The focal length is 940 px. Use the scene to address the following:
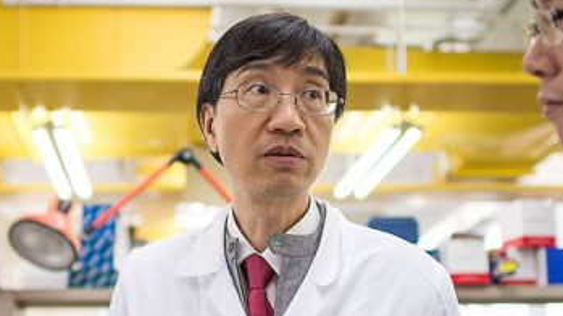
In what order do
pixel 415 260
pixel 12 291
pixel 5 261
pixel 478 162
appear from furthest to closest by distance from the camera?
pixel 5 261 → pixel 478 162 → pixel 12 291 → pixel 415 260

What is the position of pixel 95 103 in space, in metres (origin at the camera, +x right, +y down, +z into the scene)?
(-1.02, -0.30, 5.10)

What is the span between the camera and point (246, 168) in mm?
1744

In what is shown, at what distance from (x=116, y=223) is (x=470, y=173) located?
11.4 ft

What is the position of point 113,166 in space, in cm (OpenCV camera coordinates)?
(-133, 7, 735)

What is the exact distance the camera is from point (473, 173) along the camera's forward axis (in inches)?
289

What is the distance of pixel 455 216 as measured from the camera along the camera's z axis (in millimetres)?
11040

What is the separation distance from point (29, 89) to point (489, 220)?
509 cm

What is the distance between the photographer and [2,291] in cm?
432

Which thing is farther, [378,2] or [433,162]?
[433,162]

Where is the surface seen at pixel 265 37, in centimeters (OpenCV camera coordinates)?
(-3, -22, 174)

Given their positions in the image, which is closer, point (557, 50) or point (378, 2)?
point (557, 50)

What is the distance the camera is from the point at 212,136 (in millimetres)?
1880

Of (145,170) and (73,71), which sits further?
(145,170)

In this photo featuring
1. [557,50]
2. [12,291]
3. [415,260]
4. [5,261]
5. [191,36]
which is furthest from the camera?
[5,261]

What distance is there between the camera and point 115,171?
7.32m

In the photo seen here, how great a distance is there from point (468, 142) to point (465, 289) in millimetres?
2716

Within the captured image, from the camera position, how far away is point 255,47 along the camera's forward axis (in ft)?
5.71

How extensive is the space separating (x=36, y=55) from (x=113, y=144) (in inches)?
59.1

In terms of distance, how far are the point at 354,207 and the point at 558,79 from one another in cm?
778

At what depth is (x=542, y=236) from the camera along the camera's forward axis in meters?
4.36

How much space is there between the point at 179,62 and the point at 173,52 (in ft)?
0.23

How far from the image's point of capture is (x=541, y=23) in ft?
3.82
